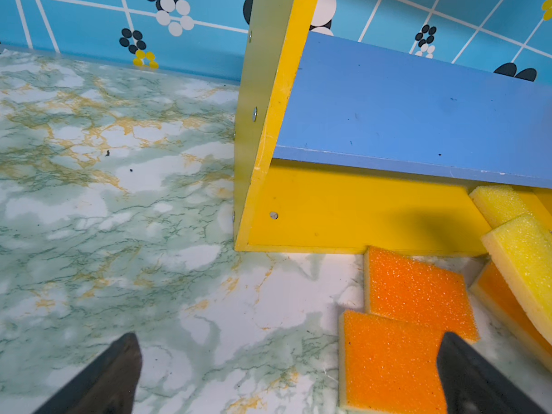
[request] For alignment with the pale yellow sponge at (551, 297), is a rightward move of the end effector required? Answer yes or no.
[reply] yes
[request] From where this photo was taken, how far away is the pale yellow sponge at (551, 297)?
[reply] about 263 millimeters
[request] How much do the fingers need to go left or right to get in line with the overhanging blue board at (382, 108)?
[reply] right: 97 millimeters
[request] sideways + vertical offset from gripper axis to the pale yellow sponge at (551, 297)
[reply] right: 231 millimeters, down: 119 millimeters
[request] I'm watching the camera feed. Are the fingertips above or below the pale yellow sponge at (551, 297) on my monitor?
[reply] below
